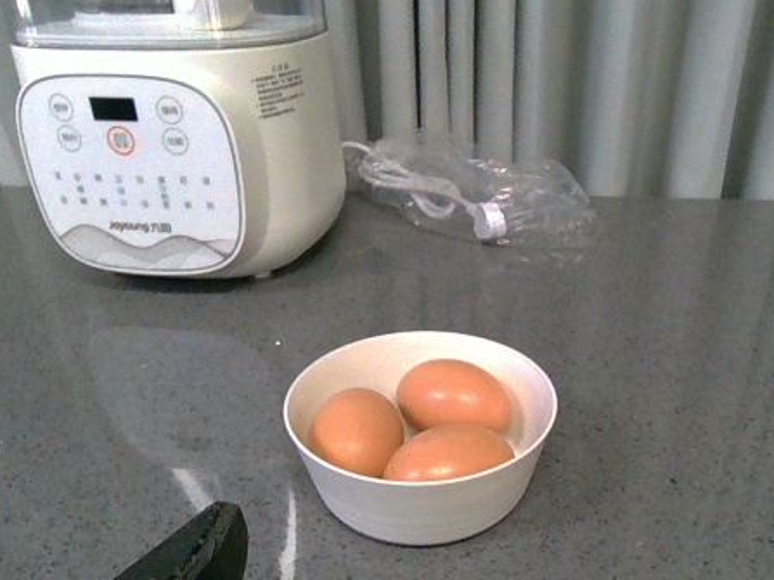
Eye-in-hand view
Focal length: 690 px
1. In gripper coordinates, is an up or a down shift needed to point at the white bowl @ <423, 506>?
The gripper should go down.
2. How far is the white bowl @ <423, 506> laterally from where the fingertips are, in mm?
About 21 mm left, I think.
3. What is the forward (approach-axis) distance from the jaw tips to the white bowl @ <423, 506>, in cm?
The white bowl @ <423, 506> is 12.3 cm ahead.
